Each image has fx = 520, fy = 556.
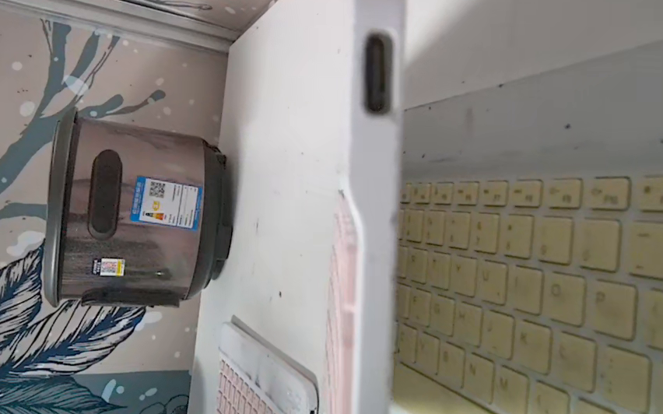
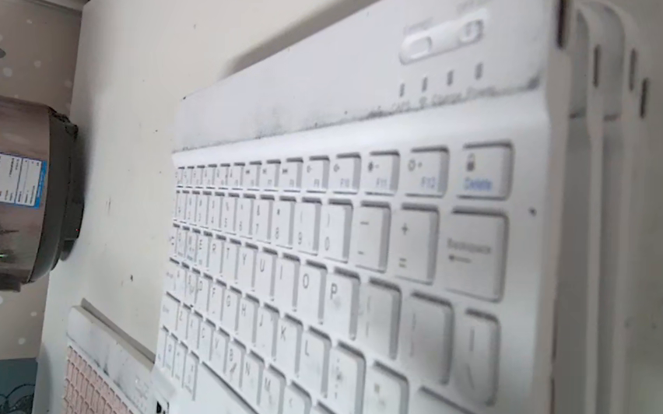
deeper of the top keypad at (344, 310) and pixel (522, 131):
The top keypad at (344, 310).
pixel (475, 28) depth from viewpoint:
103 mm.
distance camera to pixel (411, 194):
115 mm.
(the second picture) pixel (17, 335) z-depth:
723 mm.
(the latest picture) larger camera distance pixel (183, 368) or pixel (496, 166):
Pixel (183, 368).
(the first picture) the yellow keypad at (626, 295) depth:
140 mm.
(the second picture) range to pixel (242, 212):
205 mm.
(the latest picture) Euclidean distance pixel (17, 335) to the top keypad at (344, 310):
734 mm.
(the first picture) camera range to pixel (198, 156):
587 mm.
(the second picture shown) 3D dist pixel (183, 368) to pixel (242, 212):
86 mm.
